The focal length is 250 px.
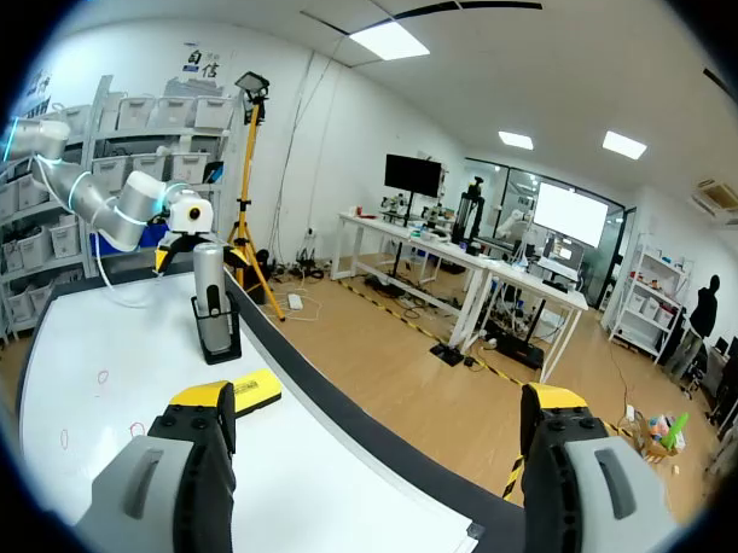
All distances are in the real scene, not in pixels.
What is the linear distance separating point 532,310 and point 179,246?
3084 millimetres

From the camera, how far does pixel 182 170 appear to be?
1.31 m

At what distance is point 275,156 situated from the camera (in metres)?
2.33

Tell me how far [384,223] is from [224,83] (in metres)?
2.12

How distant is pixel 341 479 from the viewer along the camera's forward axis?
0.23 metres

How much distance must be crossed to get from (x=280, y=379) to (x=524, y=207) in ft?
19.28

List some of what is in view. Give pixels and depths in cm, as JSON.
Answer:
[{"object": "probe", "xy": [209, 279], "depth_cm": 33.4}, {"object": "eraser", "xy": [253, 391], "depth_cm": 30.6}, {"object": "holder", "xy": [216, 335], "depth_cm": 34.9}]

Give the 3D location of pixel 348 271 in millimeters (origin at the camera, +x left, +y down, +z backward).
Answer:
(241, -64, -2977)

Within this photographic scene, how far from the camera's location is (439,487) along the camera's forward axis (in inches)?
9.12

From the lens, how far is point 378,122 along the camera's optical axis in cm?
311.6

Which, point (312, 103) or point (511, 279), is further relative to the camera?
point (312, 103)

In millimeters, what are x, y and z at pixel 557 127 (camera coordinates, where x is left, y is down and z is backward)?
(-2603, -2099, -2359)

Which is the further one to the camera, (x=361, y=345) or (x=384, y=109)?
(x=384, y=109)

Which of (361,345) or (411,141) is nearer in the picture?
(361,345)

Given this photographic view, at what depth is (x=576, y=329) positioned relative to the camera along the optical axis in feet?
8.70

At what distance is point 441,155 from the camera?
4.50 metres

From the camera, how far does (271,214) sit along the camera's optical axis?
2571mm

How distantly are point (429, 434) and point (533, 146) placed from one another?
482.9 cm
